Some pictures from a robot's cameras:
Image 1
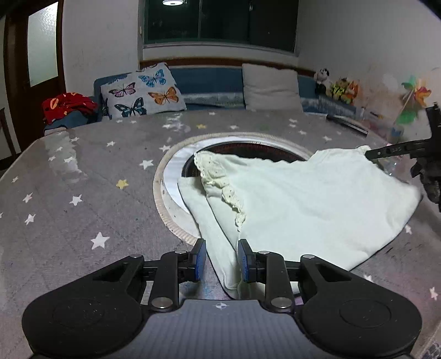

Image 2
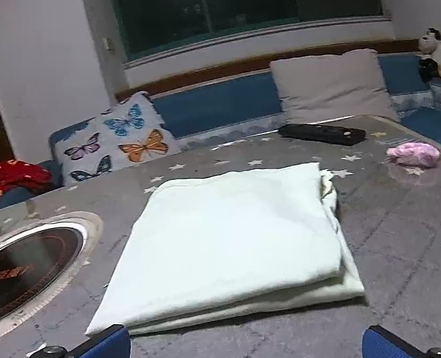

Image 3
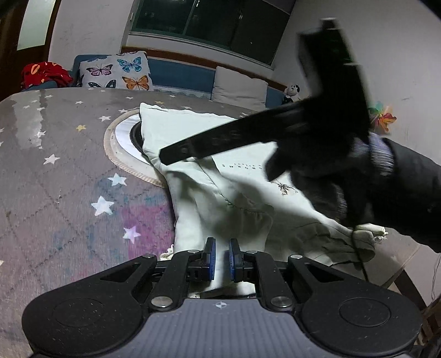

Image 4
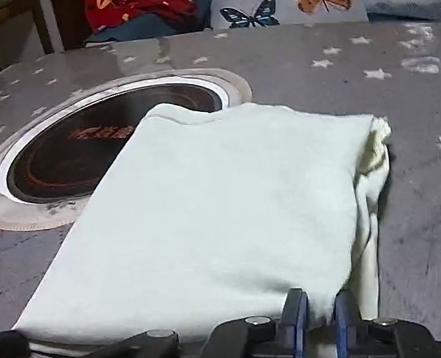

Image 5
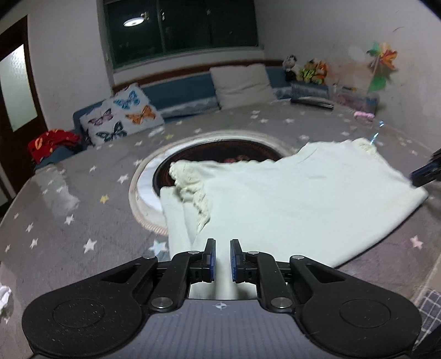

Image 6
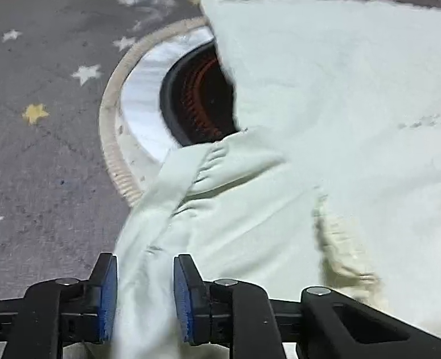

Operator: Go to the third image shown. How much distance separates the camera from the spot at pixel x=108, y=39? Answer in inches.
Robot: around 50.0 inches
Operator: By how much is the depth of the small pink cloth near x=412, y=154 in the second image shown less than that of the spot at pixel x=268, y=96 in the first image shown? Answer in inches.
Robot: 51.8 inches
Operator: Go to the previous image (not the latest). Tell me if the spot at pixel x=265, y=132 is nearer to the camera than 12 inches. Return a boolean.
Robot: false
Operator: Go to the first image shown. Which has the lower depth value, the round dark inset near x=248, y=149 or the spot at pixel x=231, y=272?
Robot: the spot at pixel x=231, y=272
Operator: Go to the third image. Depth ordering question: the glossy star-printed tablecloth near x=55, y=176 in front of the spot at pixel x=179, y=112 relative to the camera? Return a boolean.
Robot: true
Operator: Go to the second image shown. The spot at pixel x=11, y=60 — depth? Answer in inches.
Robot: around 78.0 inches
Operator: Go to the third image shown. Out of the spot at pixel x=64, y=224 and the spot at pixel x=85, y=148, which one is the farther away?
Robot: the spot at pixel x=85, y=148
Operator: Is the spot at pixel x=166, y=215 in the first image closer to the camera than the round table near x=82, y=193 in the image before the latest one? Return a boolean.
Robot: true
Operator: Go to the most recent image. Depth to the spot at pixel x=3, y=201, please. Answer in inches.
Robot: around 8.5 inches
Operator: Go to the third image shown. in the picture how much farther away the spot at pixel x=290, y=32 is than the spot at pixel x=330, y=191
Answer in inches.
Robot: around 78.3 inches
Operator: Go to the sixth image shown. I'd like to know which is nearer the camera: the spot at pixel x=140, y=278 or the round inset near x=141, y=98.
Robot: the spot at pixel x=140, y=278
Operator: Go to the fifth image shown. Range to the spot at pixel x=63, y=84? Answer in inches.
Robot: around 50.8 inches
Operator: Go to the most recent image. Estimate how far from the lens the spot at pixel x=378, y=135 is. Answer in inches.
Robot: around 10.8 inches
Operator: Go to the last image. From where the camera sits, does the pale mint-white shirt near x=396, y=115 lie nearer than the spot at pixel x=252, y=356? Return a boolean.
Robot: false
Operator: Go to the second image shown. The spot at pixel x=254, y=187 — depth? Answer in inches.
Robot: around 13.1 inches
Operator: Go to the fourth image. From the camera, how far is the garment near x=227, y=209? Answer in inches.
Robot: around 8.7 inches
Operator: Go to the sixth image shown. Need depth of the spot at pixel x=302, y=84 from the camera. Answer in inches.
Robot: around 12.4 inches
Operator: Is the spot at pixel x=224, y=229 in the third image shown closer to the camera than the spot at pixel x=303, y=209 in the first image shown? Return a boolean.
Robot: true
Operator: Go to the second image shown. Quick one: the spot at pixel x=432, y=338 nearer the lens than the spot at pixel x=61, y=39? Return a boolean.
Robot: true
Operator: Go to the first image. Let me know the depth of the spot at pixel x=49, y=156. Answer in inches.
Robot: around 13.5 inches
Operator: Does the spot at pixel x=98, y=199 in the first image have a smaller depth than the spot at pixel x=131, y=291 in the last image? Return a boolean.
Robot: false
